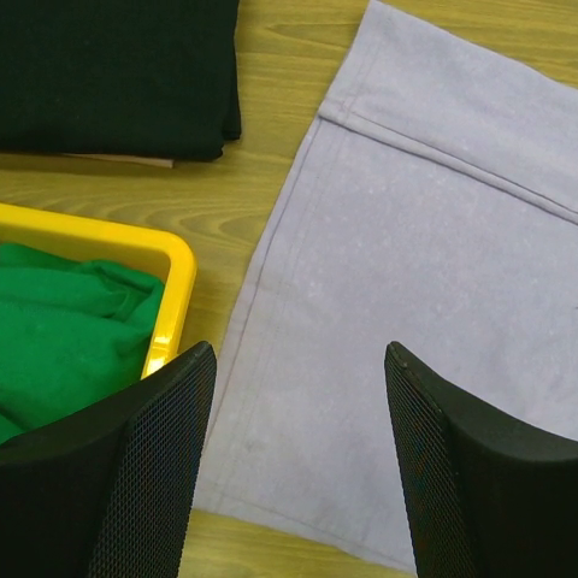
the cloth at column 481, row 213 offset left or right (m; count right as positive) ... +0.121
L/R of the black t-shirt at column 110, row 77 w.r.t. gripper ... left
